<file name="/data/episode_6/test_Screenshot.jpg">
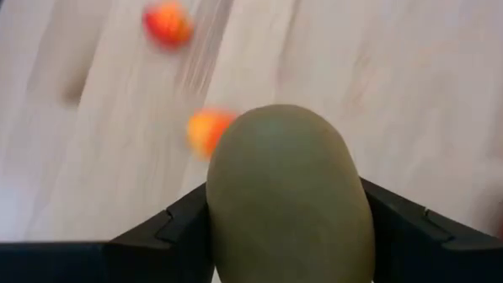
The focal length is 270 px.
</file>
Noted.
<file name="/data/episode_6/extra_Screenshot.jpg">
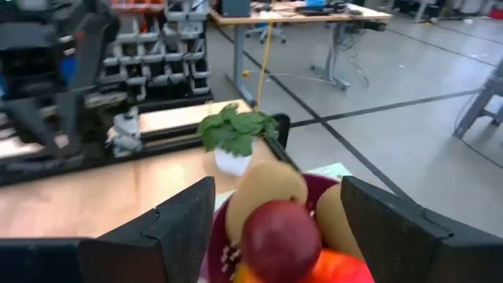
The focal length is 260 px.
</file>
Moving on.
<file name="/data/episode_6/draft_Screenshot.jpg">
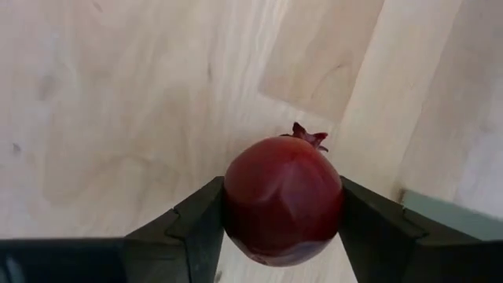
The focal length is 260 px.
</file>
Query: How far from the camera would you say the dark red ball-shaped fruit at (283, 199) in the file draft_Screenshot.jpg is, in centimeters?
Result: The dark red ball-shaped fruit at (283, 199) in the file draft_Screenshot.jpg sits about 8.1 centimeters away.
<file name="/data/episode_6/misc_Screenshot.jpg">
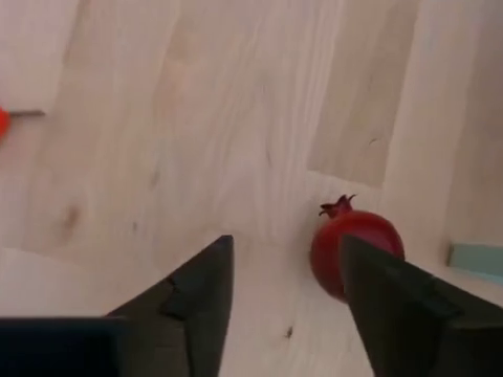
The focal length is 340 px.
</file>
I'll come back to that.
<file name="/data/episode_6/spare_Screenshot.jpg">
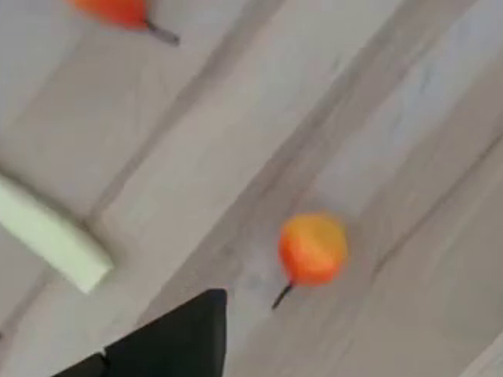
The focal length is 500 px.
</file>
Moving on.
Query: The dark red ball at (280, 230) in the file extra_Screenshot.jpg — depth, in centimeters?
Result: Roughly 13.7 centimeters.
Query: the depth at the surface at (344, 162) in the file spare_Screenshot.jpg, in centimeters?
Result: Maybe 22.0 centimeters.
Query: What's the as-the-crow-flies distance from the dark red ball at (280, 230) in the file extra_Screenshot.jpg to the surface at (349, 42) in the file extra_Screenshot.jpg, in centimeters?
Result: Straight line: 320.7 centimeters.
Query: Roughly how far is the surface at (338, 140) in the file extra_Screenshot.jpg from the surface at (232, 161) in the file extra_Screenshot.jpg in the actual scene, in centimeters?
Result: approx 180.1 centimeters
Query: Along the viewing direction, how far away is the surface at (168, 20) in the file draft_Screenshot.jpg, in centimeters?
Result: I'd estimate 11.0 centimeters.
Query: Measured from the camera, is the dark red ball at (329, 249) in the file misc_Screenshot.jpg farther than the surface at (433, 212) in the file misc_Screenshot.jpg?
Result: no
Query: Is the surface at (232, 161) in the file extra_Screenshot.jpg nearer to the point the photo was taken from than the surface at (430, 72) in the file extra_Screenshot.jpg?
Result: yes
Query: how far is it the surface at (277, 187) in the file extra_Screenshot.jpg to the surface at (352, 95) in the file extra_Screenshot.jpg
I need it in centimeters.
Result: They're about 291.7 centimeters apart.
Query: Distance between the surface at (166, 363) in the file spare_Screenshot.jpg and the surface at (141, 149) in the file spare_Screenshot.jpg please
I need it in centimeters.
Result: 16.2 centimeters
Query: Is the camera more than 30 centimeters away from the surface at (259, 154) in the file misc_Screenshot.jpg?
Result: no
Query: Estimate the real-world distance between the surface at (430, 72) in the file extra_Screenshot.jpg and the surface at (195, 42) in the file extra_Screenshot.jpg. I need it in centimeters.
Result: I'd say 324.0 centimeters.
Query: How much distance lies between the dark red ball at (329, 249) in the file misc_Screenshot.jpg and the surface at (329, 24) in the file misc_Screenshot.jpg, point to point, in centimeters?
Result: Roughly 14.0 centimeters.
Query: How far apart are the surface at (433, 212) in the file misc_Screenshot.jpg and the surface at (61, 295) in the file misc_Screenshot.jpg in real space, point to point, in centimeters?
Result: approx 22.0 centimeters
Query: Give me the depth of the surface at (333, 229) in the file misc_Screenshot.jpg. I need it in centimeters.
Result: Close to 16.5 centimeters.
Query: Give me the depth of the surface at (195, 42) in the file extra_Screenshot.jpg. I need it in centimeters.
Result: Estimated at 201.4 centimeters.
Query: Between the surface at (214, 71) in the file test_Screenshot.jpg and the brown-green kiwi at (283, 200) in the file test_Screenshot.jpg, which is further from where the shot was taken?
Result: The surface at (214, 71) in the file test_Screenshot.jpg lies farther out.
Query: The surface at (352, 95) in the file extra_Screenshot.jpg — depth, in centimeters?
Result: Looks like 282.2 centimeters.
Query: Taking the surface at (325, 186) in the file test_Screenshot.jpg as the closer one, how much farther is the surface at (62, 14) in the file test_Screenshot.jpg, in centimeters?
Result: Roughly 14.8 centimeters.
